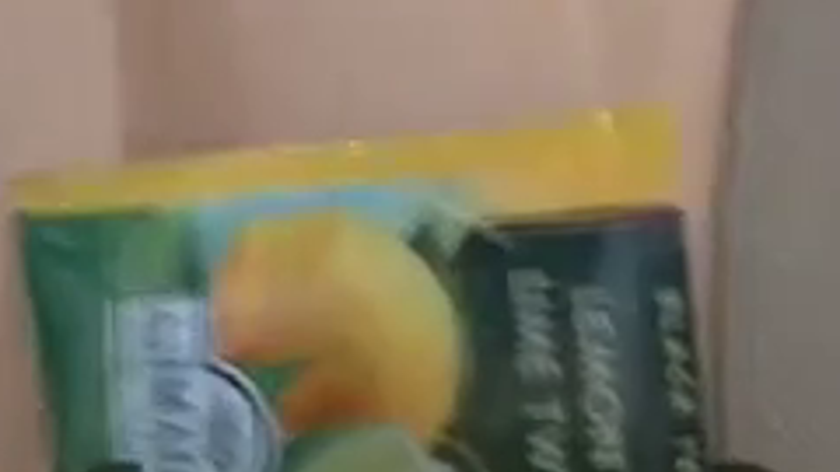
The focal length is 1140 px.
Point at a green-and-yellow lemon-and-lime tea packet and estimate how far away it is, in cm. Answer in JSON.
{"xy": [365, 326], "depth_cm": 11.0}
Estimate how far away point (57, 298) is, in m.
0.113
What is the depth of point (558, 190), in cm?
11.2
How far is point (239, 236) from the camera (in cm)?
11.2
